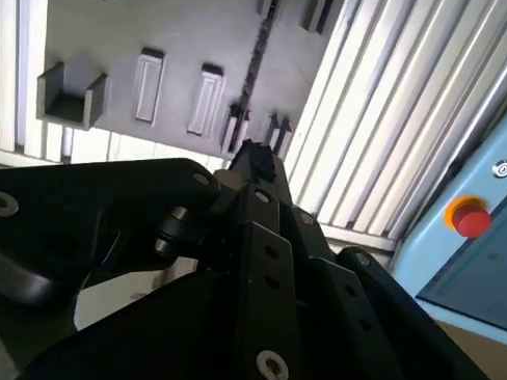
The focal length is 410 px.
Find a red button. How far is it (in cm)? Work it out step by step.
Location: (471, 220)
Edge pixels: (456, 229), (485, 211)
Size in pixels = sqrt((485 - 456)**2 + (229 - 211)**2) = 34 px
True size ~ 2.8 cm
Depth = focal length * true size / size in pixels = 410 * 2.8 / 34 = 33.8 cm
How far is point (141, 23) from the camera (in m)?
0.302
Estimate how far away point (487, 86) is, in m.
0.342
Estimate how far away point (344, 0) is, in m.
0.287
